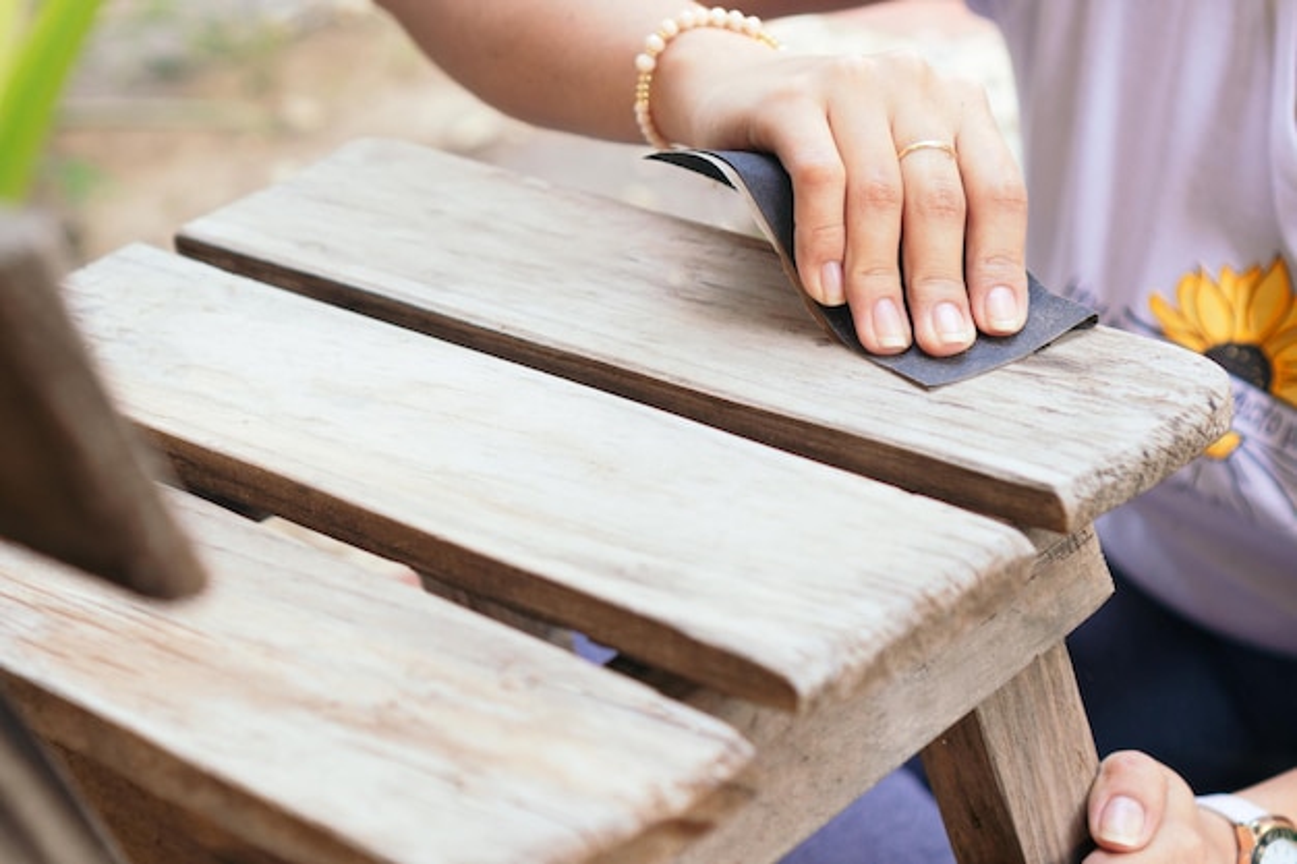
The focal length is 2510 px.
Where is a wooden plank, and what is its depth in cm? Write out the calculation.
Position in the image: (707, 332)
Opposite edges: (193, 224), (1179, 465)
Span in pixels = √((1179 - 193)² + (465 - 224)²) = 1015 px
Actual span ≈ 36.2 cm
Depth = focal length × actual span / span in pixels = 2510 × 36.2 / 1015 = 89.5 cm
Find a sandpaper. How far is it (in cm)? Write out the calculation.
Position in the image: (838, 320)
Opposite edges: (655, 154), (1020, 357)
Span in pixels = √((1020 - 655)² + (357 - 154)²) = 418 px
Actual span ≈ 14.7 cm
Depth = focal length × actual span / span in pixels = 2510 × 14.7 / 418 = 88.3 cm
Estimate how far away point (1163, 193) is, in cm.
109.5
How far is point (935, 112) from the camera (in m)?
0.909
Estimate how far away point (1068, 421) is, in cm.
82.0
